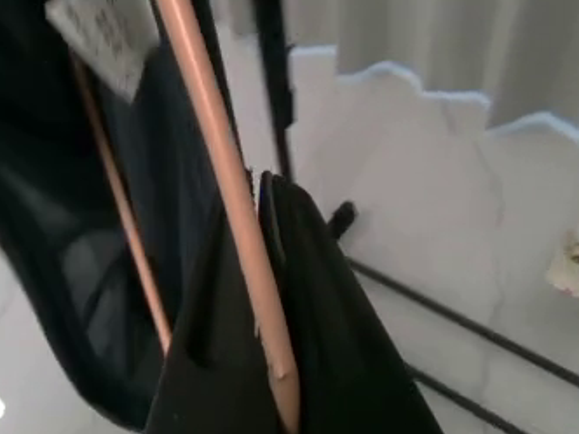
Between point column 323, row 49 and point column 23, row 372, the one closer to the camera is point column 23, row 372.
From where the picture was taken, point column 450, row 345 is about 1.12m away.
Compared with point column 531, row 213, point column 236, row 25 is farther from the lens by 0.40m.
